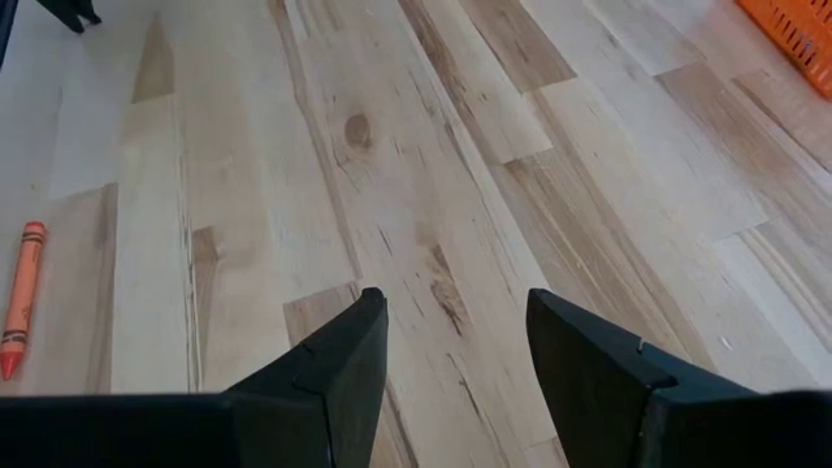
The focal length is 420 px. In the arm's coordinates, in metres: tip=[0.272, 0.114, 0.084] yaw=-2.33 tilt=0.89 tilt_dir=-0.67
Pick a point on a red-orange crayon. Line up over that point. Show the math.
Red-orange crayon: at (13, 346)
Spot straight below the gripper: (472, 380)
Error right in the image ≈ -0.229 m
Error up in the image ≈ 0.017 m
Image right, in the arm's axes = (cos(yaw), sin(yaw)) = (cos(-2.33), sin(-2.33)) = (-0.688, -0.725)
Image up, in the arm's axes = (-sin(yaw), cos(yaw)) = (0.725, -0.688)
Move = error right × image right + error up × image up = -0.229 × (-0.688, -0.725) + 0.017 × (0.725, -0.688) = (0.170, 0.154) m
Goal = tip + move = (0.272, 0.114) + (0.170, 0.154) = (0.442, 0.268) m
Length of the move = √(0.170² + 0.154²) = 0.229 m
Lined up already (within 0.02 m)? 0.229 ≥ 0.02, so no
